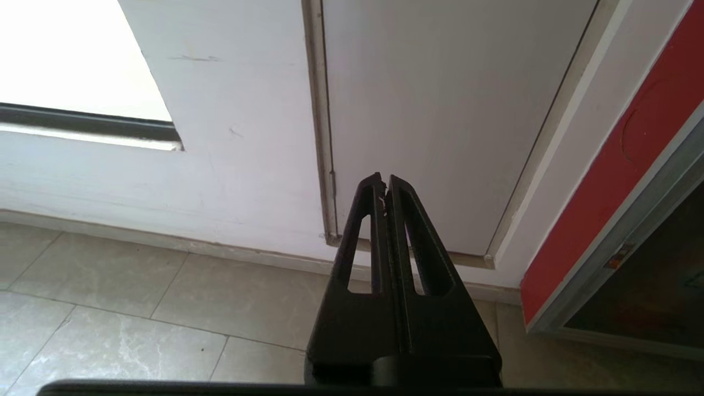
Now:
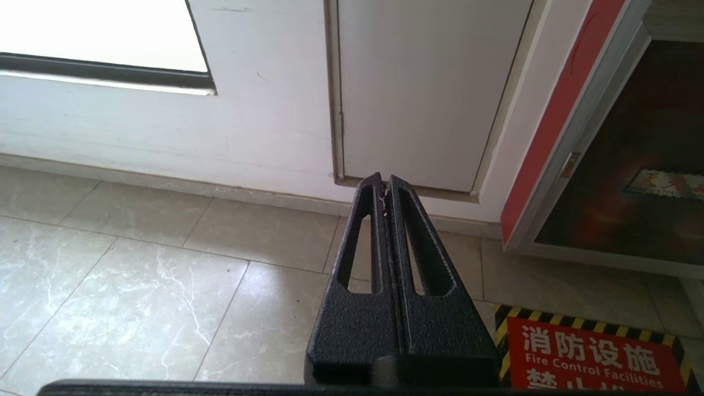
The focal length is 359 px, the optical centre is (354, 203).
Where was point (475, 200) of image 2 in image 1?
[490, 265]
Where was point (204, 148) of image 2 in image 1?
[174, 203]
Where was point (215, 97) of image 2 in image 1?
[182, 152]
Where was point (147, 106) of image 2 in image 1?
[104, 159]
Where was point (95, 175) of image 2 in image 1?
[55, 226]
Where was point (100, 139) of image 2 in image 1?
[55, 191]
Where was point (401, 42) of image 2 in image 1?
[405, 97]
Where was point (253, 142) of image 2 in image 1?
[230, 200]
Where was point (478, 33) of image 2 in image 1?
[502, 89]
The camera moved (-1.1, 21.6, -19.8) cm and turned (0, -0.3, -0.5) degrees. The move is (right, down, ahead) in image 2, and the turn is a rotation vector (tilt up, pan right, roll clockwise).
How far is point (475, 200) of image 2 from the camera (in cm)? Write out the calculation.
Match in image 1: (490, 265)
Lens distortion: small
With the camera's turn undone = (490, 265) rotated by (0, 0.3, 0.5) degrees = (492, 266)
Disparity in y = 266 - 200 = 66 px
Pixels from centre = 266 - 203 = 63 px
Depth = (focal length * move down - pixels from centre * move ahead) / disparity = (359 * 21.6 - 63 * (-19.8)) / 66 = (7754.4 - (-1247.4)) / 66 = 9001.8 / 66 = 136.4 cm
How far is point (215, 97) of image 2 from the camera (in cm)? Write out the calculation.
Match in image 1: (182, 152)
Lens distortion: small
With the camera's turn undone = (182, 152) rotated by (0, 0.3, 0.5) degrees = (185, 151)
Disparity in y = 151 - 97 = 54 px
Pixels from centre = 151 - 203 = -52 px
Depth = (focal length * move down - pixels from centre * move ahead) / disparity = (359 * 21.6 - (-52) * (-19.8)) / 54 = (7754.4 - 1029.6) / 54 = 6724.8 / 54 = 124.5 cm
